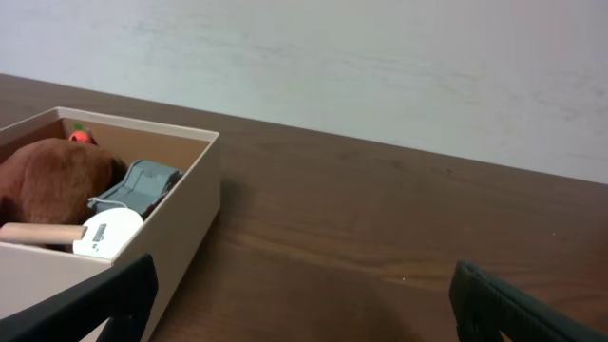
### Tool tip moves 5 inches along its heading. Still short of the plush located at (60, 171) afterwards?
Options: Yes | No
Yes

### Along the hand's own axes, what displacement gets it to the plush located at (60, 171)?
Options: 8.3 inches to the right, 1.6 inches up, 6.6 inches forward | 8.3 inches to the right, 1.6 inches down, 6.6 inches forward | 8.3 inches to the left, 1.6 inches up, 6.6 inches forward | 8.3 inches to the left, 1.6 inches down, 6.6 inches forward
8.3 inches to the left, 1.6 inches down, 6.6 inches forward

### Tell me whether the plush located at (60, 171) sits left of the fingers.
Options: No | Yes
Yes

